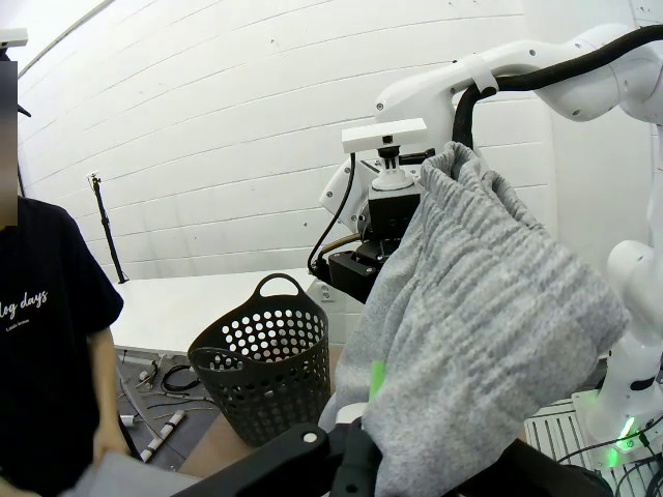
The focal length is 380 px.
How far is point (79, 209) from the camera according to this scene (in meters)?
2.305

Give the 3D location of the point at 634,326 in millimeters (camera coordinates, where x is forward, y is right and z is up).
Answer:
(497, 537, -131)

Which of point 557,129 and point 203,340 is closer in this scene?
point 203,340

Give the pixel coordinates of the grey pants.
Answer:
[487, 321]

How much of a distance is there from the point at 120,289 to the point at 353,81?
4.917 feet

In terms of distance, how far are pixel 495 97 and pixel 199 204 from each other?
1.662 m

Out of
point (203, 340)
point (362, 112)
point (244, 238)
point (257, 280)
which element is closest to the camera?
point (203, 340)

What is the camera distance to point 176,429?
1842 millimetres

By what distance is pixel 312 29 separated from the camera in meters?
1.650

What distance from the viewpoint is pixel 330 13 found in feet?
5.269

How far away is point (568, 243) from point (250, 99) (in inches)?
70.73

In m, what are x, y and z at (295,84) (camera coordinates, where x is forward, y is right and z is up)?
(1.745, -0.172, 0.841)

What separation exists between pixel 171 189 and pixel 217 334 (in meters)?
1.634

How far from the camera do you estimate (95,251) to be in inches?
94.02

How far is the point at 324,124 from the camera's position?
1.761 m

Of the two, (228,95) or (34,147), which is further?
(34,147)

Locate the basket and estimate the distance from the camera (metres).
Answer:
(264, 362), 0.500 metres

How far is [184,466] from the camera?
56.9 cm

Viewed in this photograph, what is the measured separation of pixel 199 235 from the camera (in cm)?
208.9
